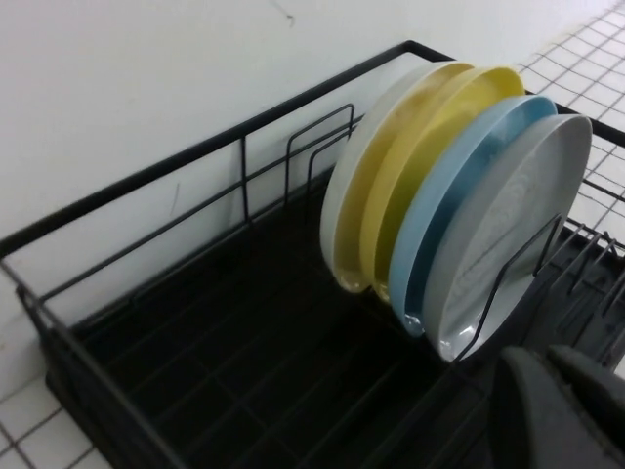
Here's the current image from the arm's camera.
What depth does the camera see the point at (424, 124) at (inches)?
14.4
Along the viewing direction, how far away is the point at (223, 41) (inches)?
15.9
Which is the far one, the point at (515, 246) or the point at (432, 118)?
point at (515, 246)
